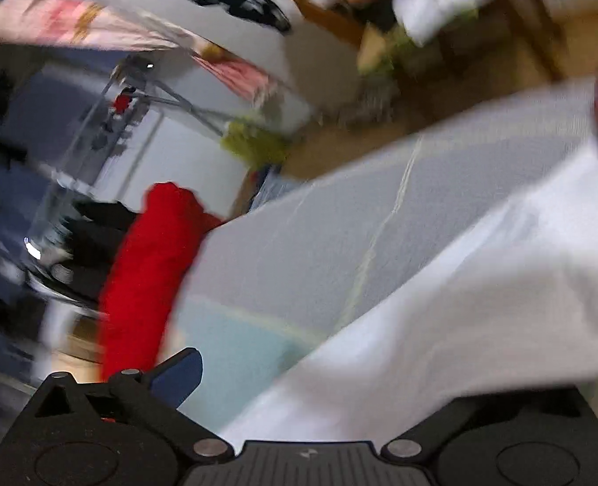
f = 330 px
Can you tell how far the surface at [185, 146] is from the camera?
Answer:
2.38 metres.
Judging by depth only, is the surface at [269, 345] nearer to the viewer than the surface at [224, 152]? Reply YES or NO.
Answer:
YES
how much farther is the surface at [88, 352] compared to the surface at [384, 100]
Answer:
It's 0.23 metres farther away.
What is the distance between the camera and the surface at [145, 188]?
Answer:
It's 2.24 metres away.
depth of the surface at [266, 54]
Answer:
Maybe 1.31 metres.
